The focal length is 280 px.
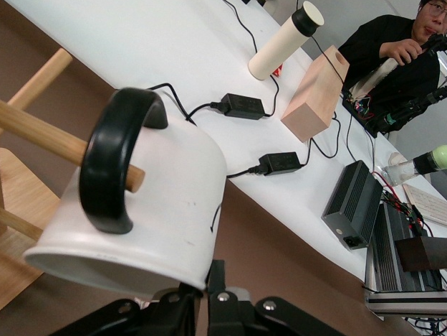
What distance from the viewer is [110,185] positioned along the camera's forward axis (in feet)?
0.27

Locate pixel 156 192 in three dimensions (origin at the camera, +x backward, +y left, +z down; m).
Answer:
(-0.116, 0.028, 0.010)

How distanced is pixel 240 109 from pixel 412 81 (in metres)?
1.23

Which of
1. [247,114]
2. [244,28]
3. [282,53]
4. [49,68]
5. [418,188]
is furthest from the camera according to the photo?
[418,188]

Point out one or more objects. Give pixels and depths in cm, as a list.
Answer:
- wooden peg (36, 133): 10.3 cm

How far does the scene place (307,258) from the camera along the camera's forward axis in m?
0.61

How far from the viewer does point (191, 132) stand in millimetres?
144

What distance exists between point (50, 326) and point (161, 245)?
1.078 ft

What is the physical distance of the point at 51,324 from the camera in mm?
329

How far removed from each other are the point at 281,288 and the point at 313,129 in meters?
0.42

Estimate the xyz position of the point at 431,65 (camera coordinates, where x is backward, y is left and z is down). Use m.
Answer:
(-1.376, -1.037, -0.512)

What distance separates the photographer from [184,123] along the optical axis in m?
0.14

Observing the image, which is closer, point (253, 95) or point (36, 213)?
point (36, 213)

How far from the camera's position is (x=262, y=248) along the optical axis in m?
0.55

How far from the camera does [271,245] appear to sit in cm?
56.8

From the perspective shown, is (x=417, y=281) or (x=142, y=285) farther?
(x=417, y=281)

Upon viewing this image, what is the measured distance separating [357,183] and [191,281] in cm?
76.4

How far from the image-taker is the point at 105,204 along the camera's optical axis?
3.37 inches
